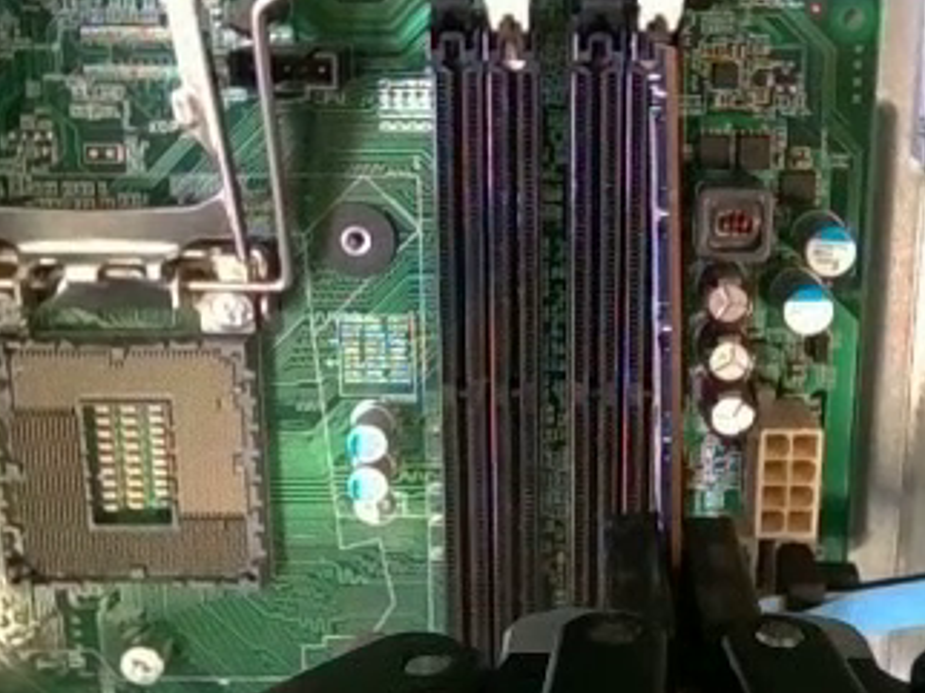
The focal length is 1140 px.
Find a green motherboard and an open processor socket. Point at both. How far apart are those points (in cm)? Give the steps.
Green motherboard: at (366, 332), depth ~ 18.1 cm
Open processor socket: at (107, 450), depth ~ 18.3 cm
Gap across the image ~ 4.7 cm
Depth gap = 18.3 - 18.1 = 0.2 cm
Total distance = sqrt(gap across the image**2 + depth gap**2) = sqrt(4.7**2 + 0.2**2) = 4.7 cm
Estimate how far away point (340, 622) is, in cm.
19.2
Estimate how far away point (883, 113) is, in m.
0.185
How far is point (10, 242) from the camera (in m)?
0.171
